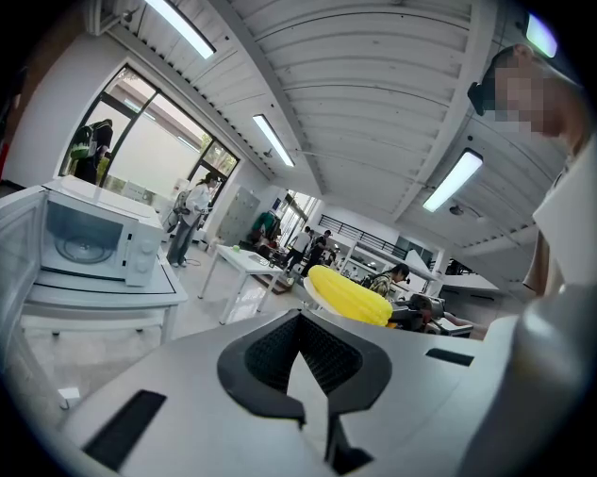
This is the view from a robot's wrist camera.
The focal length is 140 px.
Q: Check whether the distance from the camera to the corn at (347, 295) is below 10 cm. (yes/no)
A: no
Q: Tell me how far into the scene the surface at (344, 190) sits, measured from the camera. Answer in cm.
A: Approximately 338 cm.
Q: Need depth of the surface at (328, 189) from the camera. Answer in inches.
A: About 146 in.
